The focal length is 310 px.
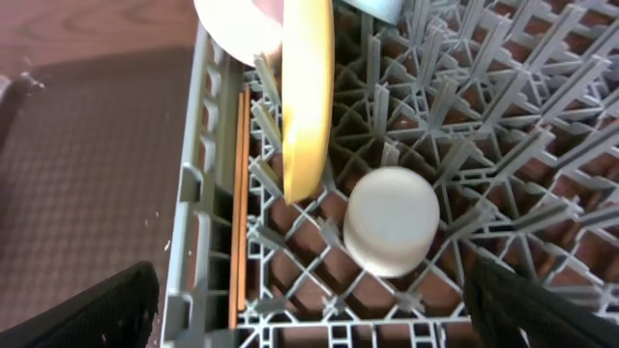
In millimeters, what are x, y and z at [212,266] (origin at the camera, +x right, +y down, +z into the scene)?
(-81, 81, 270)

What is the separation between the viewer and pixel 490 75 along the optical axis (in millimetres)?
325

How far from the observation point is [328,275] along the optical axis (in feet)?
0.968

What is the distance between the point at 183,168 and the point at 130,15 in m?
0.372

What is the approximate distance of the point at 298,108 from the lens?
0.180 metres

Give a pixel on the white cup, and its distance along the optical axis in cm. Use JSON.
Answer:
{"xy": [393, 221], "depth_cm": 19.9}

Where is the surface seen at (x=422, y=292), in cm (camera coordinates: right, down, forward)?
(10.2, 10.6, 27.6)

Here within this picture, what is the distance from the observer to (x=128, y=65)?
43.4 cm

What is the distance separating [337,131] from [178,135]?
0.634 ft

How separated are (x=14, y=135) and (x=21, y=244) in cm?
16.3

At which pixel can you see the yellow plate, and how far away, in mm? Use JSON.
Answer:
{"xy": [307, 97], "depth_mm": 177}

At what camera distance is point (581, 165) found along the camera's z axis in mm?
290

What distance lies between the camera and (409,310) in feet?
0.862

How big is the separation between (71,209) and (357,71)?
373 mm

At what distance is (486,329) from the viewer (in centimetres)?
8.6

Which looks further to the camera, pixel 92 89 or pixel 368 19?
pixel 92 89

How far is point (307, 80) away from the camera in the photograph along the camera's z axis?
0.571 ft

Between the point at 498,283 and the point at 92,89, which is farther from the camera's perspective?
the point at 92,89

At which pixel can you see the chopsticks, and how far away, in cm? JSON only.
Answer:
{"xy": [238, 213], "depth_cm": 30.7}

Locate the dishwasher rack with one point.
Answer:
(197, 242)

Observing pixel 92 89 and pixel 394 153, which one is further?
pixel 92 89
